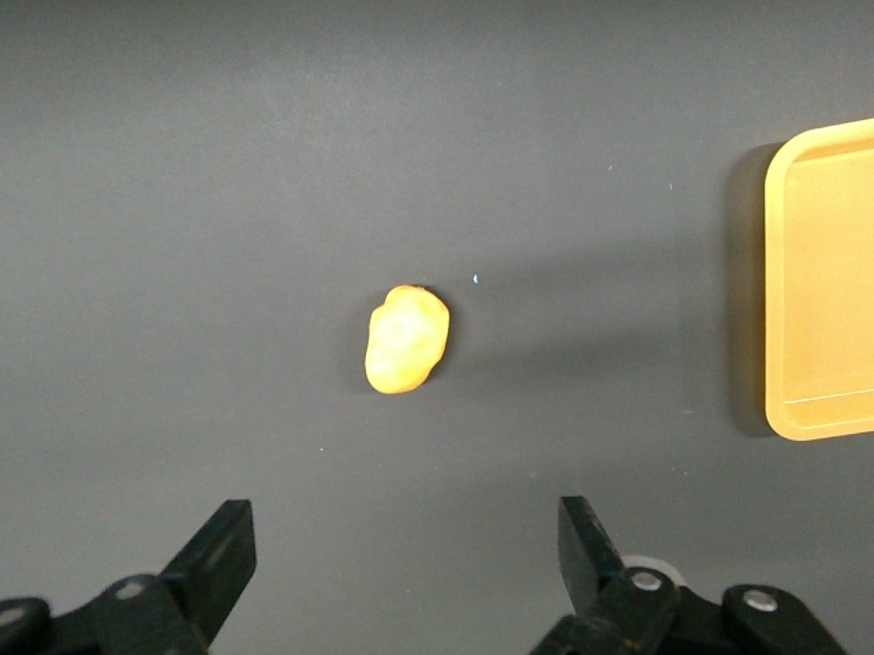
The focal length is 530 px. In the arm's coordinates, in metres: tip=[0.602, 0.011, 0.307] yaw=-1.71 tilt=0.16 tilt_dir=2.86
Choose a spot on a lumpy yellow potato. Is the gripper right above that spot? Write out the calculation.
Lumpy yellow potato: pixel (411, 324)
Where the gripper would land: (436, 325)
Gap right in the image ≈ -0.019 m
Gap up in the image ≈ 0.003 m
Image right, in the arm's axes = (cos(yaw), sin(yaw)) = (cos(-1.71), sin(-1.71)) = (-0.139, -0.990)
Image up, in the arm's axes = (-sin(yaw), cos(yaw)) = (0.990, -0.139)
Move = gap right · image right + gap up · image up = -0.019 · (-0.139, -0.990) + 0.003 · (0.990, -0.139) = (0.006, 0.018) m
New position = tip + move = (0.602, 0.011) + (0.006, 0.018) = (0.608, 0.029) m
Length of the move = √(0.006² + 0.018²) = 0.019 m
Lined up (within 0.02 m)? 0.019 < 0.02, so yes
